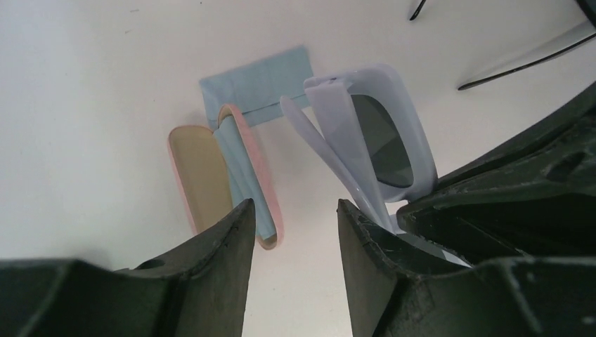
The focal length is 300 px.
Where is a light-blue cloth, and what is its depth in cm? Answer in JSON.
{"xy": [249, 87], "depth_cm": 36.3}
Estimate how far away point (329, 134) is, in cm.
11.6
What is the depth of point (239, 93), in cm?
36.4
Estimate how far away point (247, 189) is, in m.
0.32
